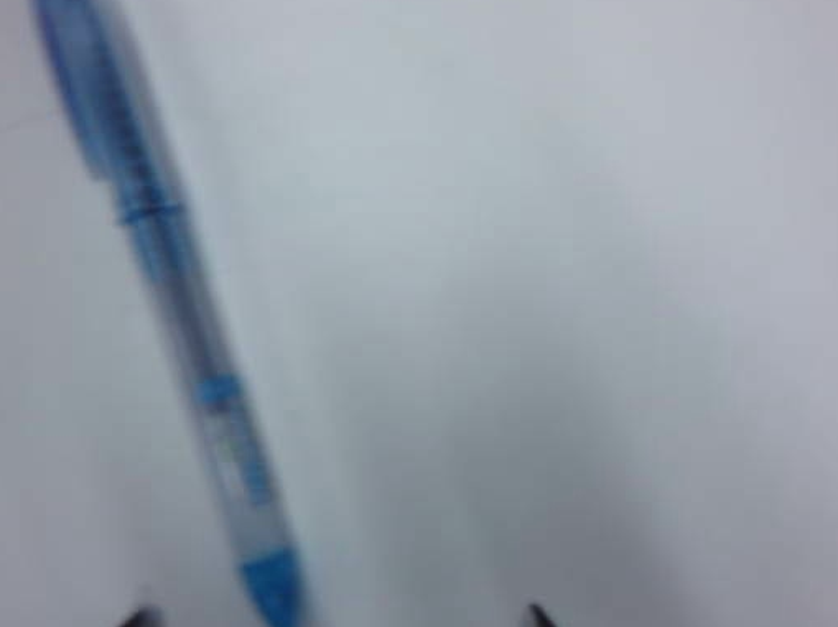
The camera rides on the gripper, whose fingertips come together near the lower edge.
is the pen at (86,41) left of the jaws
Yes
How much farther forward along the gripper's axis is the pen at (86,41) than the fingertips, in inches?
It's 4 in.
